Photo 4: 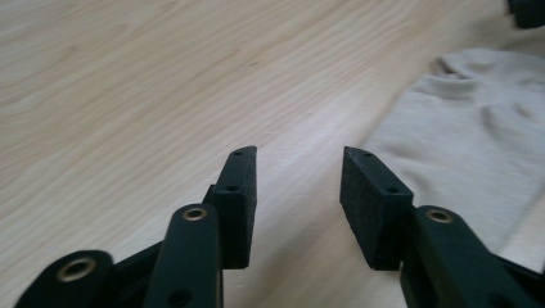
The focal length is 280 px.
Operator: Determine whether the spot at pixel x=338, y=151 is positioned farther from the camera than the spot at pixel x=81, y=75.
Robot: Nope.
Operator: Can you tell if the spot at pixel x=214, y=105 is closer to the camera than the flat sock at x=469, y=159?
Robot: Nope.
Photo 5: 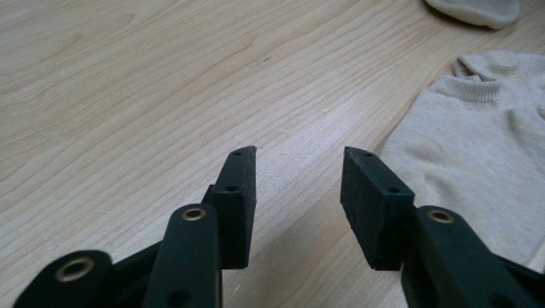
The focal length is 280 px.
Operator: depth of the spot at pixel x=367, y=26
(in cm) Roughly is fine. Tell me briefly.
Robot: About 22 cm from the camera.
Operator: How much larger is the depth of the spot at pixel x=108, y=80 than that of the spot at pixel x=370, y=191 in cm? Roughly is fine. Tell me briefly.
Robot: by 11 cm
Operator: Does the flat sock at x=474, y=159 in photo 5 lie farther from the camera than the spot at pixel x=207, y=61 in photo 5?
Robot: Nope.
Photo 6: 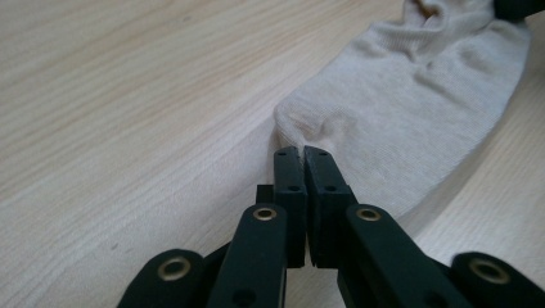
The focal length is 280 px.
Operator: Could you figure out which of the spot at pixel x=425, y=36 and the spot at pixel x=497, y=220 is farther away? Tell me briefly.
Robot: It would be the spot at pixel x=425, y=36.
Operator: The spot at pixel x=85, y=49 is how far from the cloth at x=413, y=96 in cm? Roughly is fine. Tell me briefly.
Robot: My estimate is 19 cm.
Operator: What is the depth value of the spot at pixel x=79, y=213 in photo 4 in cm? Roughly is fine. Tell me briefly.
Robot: Roughly 15 cm.
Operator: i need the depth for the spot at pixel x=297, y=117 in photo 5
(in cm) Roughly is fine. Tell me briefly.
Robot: The camera is 17 cm from the spot at pixel x=297, y=117 in photo 5.
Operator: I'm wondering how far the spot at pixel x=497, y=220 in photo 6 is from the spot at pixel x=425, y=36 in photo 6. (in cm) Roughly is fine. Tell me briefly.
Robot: It's about 11 cm.
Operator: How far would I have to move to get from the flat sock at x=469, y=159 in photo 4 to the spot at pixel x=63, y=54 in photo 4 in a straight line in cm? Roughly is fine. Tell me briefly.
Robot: The distance is about 29 cm.
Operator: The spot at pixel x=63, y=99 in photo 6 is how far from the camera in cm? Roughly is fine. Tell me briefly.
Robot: About 15 cm from the camera.
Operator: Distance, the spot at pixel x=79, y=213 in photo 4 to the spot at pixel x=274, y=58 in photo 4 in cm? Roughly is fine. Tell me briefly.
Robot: Somewhere around 16 cm.
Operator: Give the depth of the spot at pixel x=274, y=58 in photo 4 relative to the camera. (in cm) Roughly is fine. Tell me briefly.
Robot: About 21 cm from the camera.
